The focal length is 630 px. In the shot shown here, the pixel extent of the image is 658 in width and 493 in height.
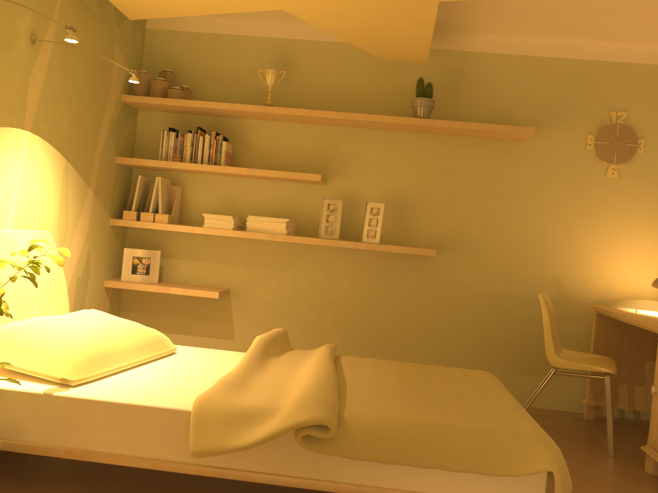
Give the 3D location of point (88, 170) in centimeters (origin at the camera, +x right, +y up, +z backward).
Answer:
(-140, 44, -368)

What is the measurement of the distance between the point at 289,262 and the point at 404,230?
0.80 metres

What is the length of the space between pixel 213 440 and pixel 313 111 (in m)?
2.45

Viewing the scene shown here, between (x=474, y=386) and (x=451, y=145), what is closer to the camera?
(x=474, y=386)

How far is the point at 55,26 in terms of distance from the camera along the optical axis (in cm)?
316

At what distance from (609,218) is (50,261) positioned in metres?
3.37

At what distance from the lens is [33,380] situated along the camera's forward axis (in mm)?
2279

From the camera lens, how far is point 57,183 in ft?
11.0

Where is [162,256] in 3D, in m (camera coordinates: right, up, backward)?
(-1.14, -0.07, -4.34)

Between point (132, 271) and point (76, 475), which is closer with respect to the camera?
point (76, 475)

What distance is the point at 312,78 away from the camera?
4.26m

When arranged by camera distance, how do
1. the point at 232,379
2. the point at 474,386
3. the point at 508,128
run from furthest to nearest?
the point at 508,128 > the point at 474,386 > the point at 232,379

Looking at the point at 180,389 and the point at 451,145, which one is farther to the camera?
the point at 451,145

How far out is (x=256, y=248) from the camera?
169 inches

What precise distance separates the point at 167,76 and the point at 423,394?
9.20 feet

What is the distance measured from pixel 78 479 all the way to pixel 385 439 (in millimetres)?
1210

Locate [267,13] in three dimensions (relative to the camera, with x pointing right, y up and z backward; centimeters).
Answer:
(-40, 152, -411)

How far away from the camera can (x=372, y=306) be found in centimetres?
425

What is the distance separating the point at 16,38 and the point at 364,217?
220cm

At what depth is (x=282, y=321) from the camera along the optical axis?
4.30 meters

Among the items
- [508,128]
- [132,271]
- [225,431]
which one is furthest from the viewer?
[132,271]

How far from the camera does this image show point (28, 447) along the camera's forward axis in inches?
84.6

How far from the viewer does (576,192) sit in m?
4.16
